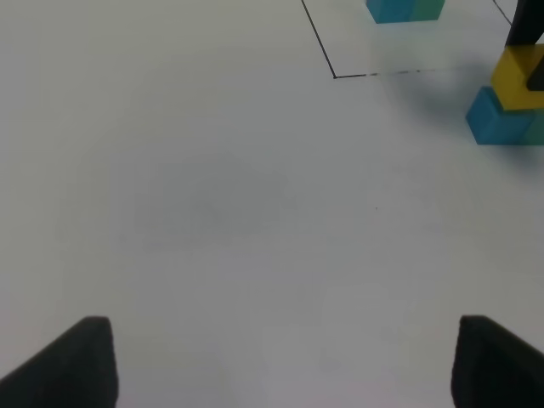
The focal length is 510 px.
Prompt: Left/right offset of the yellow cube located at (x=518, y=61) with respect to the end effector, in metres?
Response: right 0.205 meters

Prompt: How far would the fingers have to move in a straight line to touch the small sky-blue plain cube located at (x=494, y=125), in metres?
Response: 0.428 meters

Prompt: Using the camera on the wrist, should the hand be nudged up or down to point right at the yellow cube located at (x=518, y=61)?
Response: up

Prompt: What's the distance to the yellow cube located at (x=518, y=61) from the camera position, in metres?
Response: 0.443 meters

